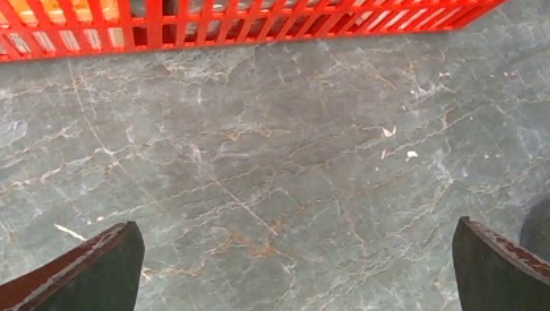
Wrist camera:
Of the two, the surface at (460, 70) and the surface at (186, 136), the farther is the surface at (460, 70).
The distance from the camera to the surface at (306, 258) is 39cm.
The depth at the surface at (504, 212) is 43cm.
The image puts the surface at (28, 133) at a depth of 38cm.
